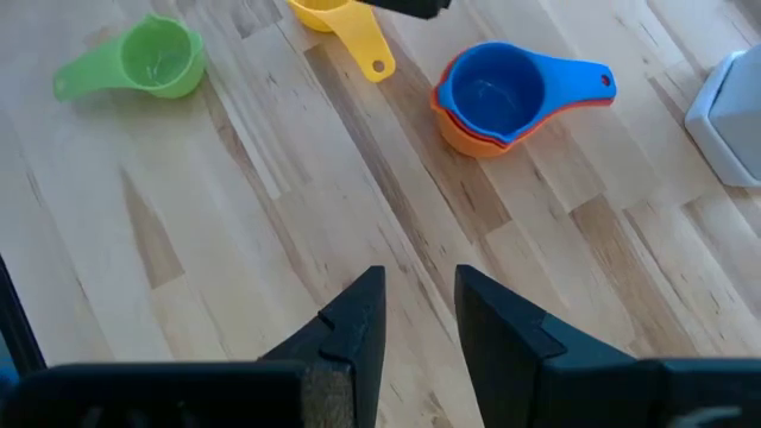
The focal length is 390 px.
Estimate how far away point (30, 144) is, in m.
0.347
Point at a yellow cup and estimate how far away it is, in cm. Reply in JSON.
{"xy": [347, 23], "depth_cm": 32.1}
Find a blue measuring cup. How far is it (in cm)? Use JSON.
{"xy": [508, 85], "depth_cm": 32.1}
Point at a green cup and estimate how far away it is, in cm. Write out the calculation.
Pixel: (151, 61)
Endpoints: (78, 58), (204, 56)
Size in pixels = sqrt((204 - 78)^2 + (58 - 56)^2) = 126 px
Physical size ≈ 10.7 cm
Depth = focal length * physical size / size in pixels = 390 * 10.7 / 126 = 33.1 cm
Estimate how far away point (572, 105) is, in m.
0.296
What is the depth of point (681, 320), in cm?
32.3
